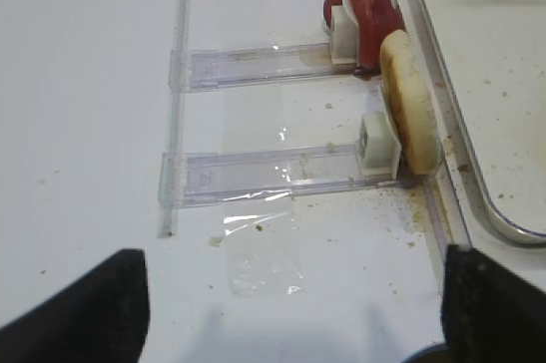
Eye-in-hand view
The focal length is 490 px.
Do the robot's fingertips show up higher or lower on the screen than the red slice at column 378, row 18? lower
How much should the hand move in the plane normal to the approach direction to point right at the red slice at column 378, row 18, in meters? 0.060 meters right; 0.043 meters up
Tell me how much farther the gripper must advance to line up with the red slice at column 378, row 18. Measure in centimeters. 24.3 centimeters
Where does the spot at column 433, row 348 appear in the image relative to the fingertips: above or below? below
